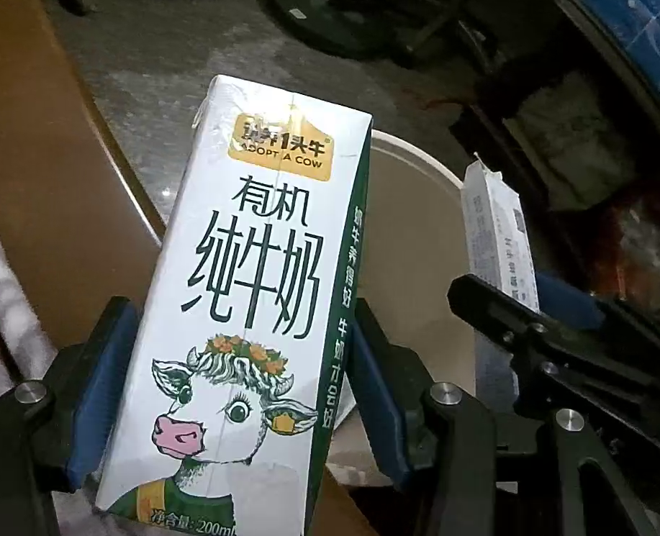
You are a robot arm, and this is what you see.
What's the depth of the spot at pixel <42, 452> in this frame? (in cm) Approximately 5.8 cm.
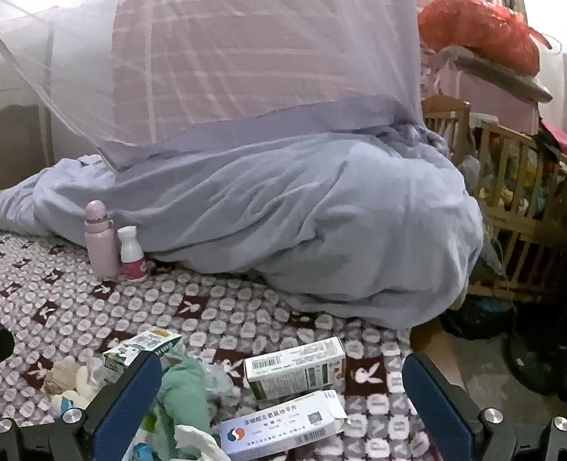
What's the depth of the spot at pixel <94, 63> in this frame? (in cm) Approximately 38.1 cm.
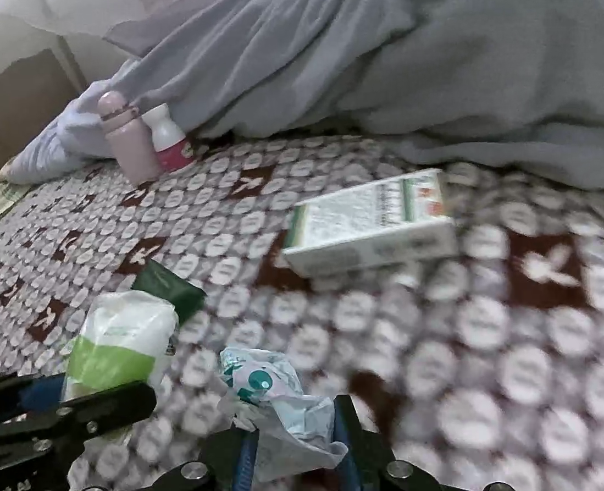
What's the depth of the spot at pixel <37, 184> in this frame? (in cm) Approximately 95.2 cm.
